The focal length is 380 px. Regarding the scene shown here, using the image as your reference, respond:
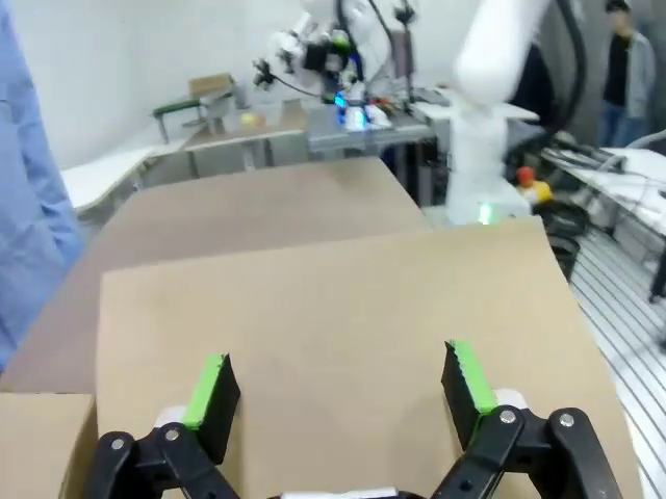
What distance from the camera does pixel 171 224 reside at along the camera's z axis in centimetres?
61.8

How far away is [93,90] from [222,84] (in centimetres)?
104.5

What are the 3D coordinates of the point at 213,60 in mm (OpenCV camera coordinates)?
(-1094, -1788, 3037)

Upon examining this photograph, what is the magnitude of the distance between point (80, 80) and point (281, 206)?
238.2cm

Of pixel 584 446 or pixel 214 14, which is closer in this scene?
pixel 584 446

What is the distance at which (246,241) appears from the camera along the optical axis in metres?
0.54

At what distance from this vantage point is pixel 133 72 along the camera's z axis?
278.2 centimetres

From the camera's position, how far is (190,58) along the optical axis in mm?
2982

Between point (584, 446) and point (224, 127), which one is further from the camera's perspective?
point (224, 127)

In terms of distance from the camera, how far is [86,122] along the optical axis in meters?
2.05

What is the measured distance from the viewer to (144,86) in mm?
2993

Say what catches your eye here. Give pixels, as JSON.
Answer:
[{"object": "flat lid", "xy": [333, 292]}]

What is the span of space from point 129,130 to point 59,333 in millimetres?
2906

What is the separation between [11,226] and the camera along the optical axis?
0.42 meters

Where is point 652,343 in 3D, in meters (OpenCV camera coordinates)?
(0.511, 0.141, 0.433)

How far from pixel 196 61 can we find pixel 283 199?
10.208 feet

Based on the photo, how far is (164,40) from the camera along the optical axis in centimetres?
283.7

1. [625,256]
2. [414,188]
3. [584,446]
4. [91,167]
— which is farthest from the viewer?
[414,188]
